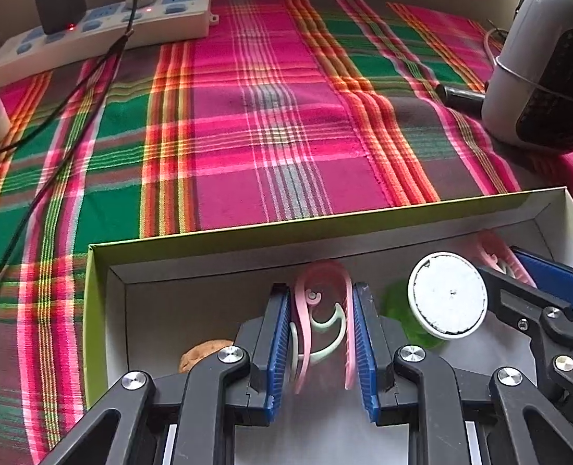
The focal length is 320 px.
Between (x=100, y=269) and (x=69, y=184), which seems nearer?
(x=100, y=269)

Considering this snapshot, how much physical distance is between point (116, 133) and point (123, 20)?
0.14 meters

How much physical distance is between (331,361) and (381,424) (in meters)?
0.05

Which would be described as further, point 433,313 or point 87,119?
point 87,119

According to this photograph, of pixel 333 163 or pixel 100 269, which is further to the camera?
pixel 333 163

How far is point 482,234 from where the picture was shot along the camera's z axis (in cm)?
13.6

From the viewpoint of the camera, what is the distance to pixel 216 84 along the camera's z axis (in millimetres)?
202

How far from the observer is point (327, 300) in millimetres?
118

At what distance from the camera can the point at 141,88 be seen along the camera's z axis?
7.78 inches

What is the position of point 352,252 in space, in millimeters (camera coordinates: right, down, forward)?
(29, 9, 140)

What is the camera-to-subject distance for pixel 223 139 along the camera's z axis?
6.93 inches

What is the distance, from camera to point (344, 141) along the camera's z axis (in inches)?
7.26

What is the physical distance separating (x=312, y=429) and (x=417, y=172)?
0.15 meters

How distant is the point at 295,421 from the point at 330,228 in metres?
0.08

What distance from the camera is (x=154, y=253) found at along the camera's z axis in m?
0.11

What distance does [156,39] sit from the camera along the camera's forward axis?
0.741 feet

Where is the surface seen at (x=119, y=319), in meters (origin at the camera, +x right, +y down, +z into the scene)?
(-0.068, 0.036, 0.115)
